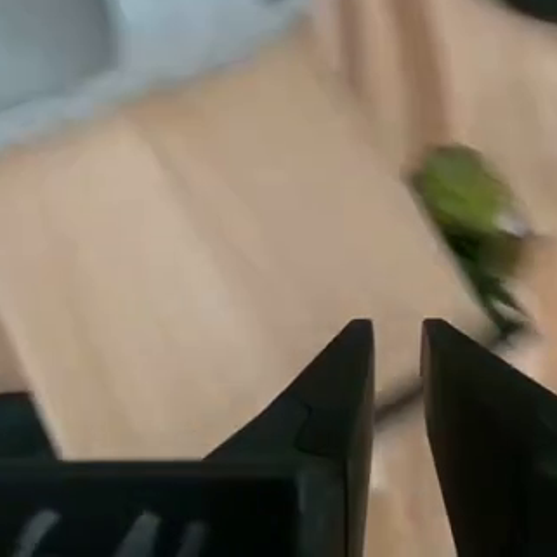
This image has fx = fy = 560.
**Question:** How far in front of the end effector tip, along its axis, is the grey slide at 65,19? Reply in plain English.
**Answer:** It's 18.3 cm.

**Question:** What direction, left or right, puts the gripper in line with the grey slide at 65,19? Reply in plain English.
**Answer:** Left, I think.

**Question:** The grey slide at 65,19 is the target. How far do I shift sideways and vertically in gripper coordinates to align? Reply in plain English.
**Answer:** Move the gripper 14.3 cm to the left and 6.3 cm up.

